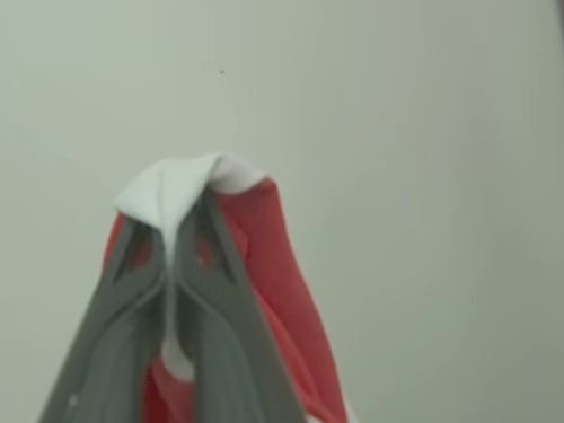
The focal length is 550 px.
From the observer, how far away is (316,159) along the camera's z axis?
52.3 cm

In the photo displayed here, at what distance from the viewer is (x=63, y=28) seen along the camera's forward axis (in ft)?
1.154

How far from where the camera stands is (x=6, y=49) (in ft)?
1.067

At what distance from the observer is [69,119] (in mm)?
357

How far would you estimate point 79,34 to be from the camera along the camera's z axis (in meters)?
0.360

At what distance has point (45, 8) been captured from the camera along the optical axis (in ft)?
1.124

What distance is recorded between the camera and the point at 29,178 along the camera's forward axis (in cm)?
34.0

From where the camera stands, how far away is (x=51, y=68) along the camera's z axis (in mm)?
347

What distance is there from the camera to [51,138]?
34.9 centimetres
